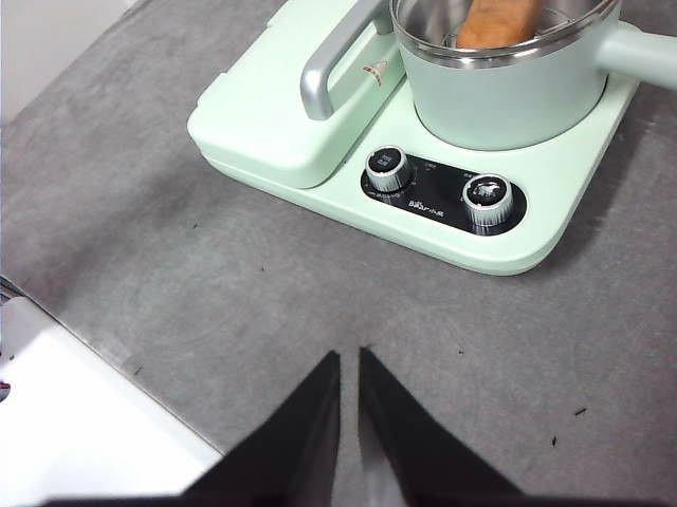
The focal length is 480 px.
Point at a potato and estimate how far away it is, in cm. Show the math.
Location: (498, 23)
Edges: (462, 24), (535, 24)
Apparent size = 535 - 462 = 73 px
Actual size: about 4.8 cm
Depth = focal length * actual size / apparent size = 480 * 4.8 / 73 = 31.6 cm
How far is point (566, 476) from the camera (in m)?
0.295
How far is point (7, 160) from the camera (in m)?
0.690
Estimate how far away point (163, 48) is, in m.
0.723
